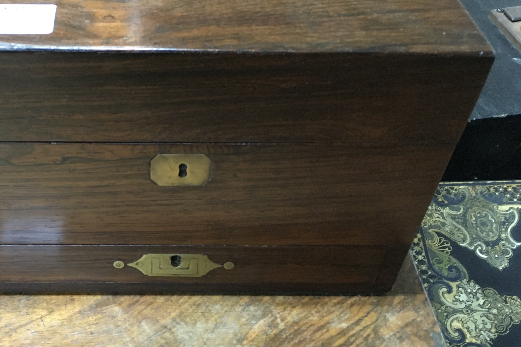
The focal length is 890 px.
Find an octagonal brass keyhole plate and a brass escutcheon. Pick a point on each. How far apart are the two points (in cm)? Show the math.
Octagonal brass keyhole plate: at (181, 169), depth ≈ 47.8 cm
Brass escutcheon: at (175, 265), depth ≈ 53.8 cm
Gap in the image plane ≈ 5.5 cm
Depth gap = 53.8 - 47.8 = 6.0 cm
Distance = sqrt(gap in the image plane^2 + depth gap^2) = sqrt(5.5^2 + 6.0^2) = 8.1 cm
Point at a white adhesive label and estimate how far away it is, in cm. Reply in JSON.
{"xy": [8, 19], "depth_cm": 44.3}
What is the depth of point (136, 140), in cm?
46.4
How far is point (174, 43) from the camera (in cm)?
43.0
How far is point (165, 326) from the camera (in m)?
0.539
